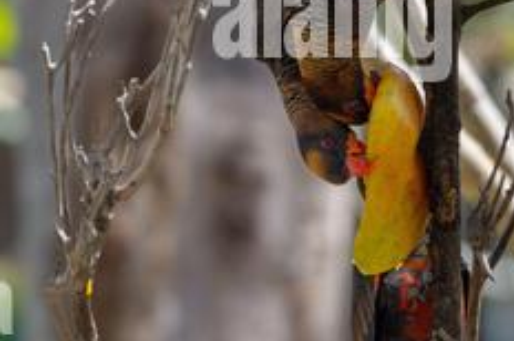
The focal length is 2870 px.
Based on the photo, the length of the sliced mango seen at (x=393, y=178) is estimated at 10 centimeters.
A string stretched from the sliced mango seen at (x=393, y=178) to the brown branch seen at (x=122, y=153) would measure 18 centimeters.
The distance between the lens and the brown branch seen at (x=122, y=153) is 157 centimeters.
